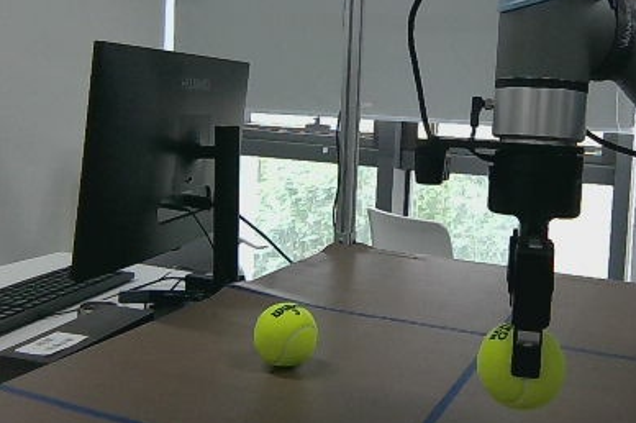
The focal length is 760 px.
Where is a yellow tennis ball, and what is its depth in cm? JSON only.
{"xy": [284, 332], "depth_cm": 79.6}
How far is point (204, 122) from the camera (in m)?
1.264
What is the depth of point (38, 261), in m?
1.582
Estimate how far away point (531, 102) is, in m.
0.577
